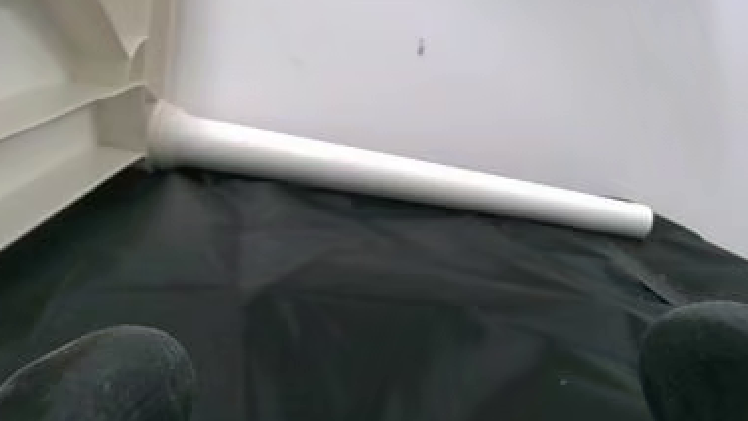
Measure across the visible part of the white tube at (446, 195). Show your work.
Real size ~ 38.8 cm
Endpoints: (149, 132), (644, 237)
Size in pixels = sqrt((644 - 149)**2 + (237 - 132)**2) = 506 px
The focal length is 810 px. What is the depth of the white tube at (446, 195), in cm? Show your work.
Depth = focal length * real size / size in pixels = 810 * 38.8 / 506 = 62.1 cm
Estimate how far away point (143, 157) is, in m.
0.57
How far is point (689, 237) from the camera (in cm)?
65.1
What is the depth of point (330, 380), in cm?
31.7
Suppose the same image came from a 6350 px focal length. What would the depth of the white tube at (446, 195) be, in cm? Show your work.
Depth = focal length * real size / size in pixels = 6350 * 38.8 / 506 = 486.9 cm
